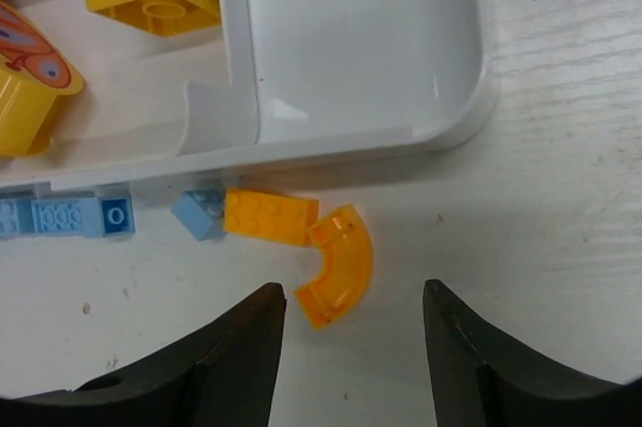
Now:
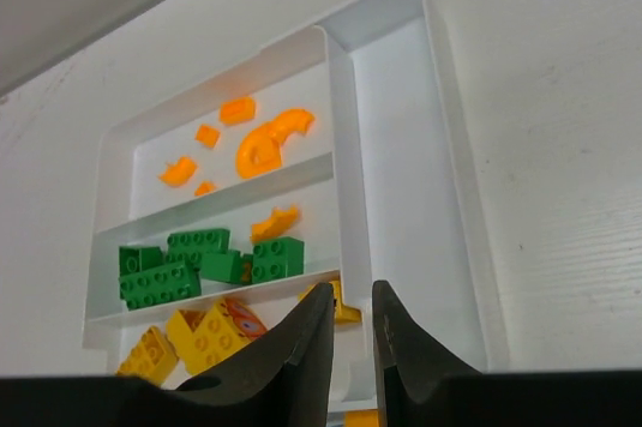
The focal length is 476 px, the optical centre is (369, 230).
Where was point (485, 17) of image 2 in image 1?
out of view
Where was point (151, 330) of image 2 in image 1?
out of view
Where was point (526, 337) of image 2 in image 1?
[538, 29]
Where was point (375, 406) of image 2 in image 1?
[246, 156]
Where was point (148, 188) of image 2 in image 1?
out of view
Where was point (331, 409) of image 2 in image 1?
[163, 168]
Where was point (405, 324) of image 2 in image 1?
on the gripper
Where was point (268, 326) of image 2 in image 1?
[57, 42]
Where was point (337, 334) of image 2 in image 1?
[182, 45]
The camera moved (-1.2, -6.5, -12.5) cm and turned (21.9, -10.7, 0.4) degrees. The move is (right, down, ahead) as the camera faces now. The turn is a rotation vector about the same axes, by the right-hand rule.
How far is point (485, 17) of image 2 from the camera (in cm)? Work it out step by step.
In image 1: out of view, so can't triangulate
Depth ≈ 31.9 cm
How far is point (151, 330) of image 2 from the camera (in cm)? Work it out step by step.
In image 1: out of view, so can't triangulate
Depth ≈ 37.9 cm
